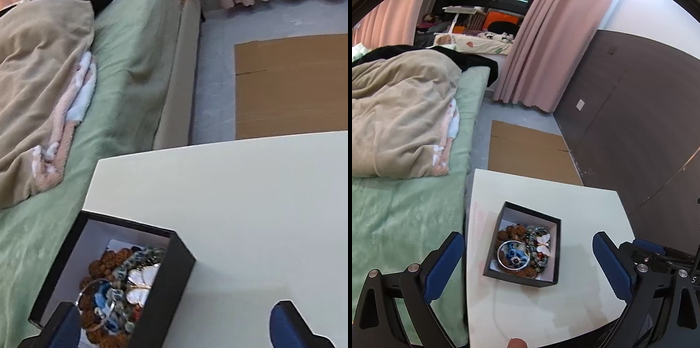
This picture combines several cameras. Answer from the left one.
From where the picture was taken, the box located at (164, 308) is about 232 millimeters away.
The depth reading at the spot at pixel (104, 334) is 242 millimeters.
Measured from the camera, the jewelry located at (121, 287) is 245 millimeters away.
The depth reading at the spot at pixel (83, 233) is 285 millimeters.
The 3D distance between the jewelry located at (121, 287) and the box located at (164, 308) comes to 41 millimeters.
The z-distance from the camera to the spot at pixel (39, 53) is 594 millimeters.
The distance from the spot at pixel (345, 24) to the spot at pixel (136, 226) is 1417 millimeters.
